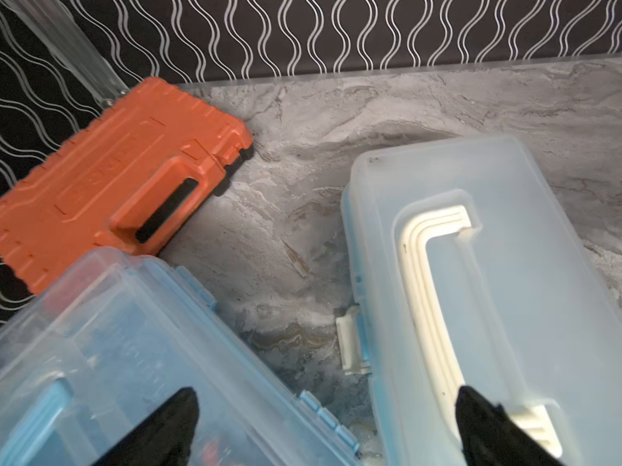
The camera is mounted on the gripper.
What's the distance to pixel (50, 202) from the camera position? I'd estimate 32.7 cm.
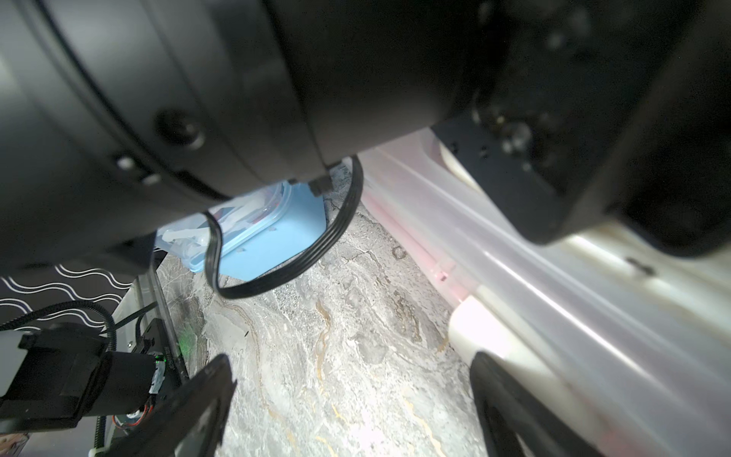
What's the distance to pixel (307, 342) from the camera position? I'd estimate 24.4 cm.
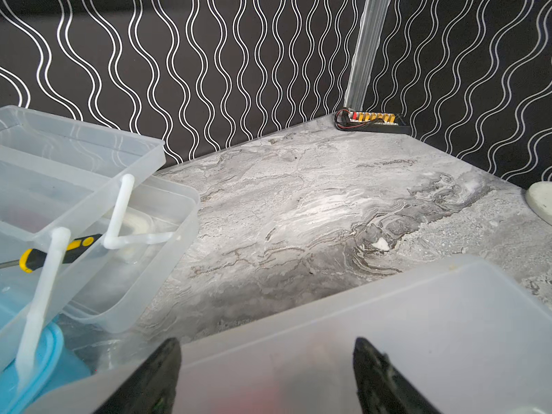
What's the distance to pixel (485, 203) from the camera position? I'd estimate 34.0 cm.
